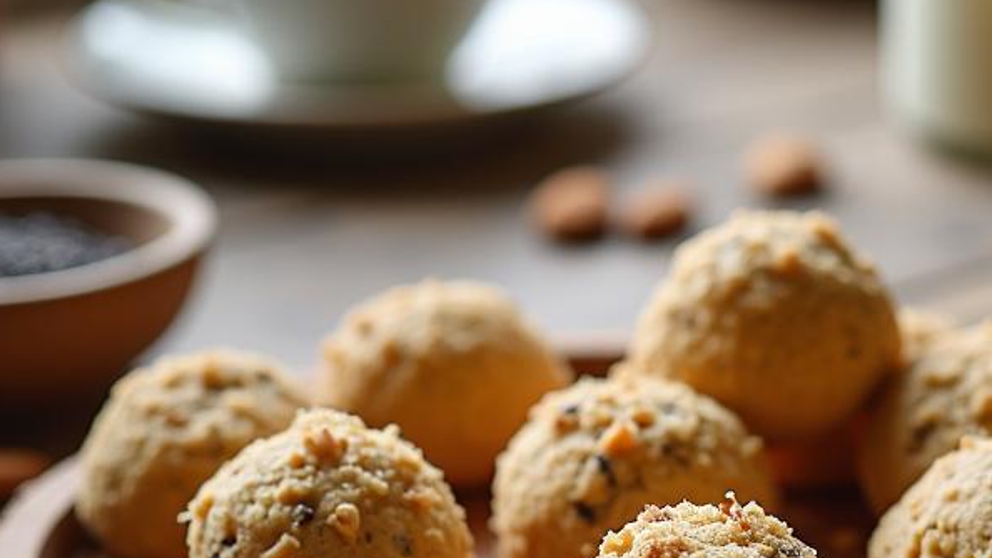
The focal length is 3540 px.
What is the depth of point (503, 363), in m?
0.708
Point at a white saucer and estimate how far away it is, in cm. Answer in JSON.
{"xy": [476, 84], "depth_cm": 95.8}
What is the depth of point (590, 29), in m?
1.005
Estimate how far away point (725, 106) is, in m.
1.001
